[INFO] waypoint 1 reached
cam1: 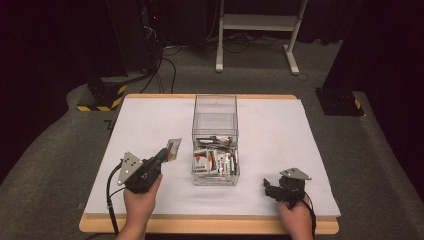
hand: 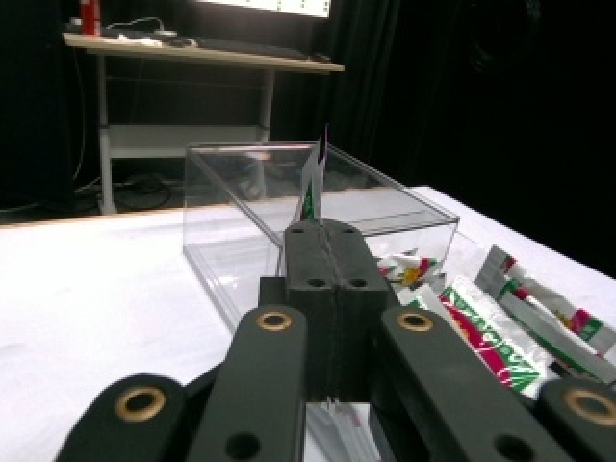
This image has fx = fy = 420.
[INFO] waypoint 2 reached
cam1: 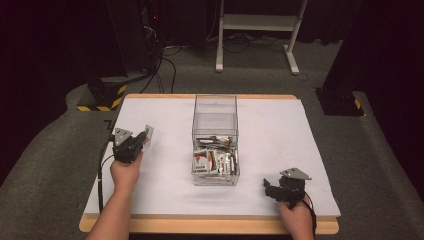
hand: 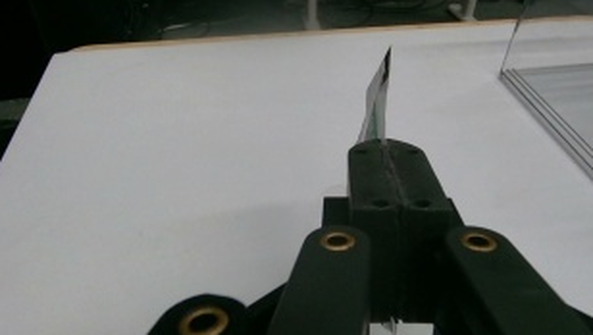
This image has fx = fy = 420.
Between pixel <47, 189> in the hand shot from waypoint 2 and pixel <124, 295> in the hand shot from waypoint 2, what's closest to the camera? pixel <124, 295> in the hand shot from waypoint 2
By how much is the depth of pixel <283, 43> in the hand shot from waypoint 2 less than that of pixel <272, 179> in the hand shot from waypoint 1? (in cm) 7.4 centimetres
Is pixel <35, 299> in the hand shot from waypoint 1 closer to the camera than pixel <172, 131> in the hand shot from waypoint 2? no
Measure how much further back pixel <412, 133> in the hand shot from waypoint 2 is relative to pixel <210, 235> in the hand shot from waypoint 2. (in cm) 5.2 centimetres
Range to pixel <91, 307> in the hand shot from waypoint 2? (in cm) 18.7 centimetres
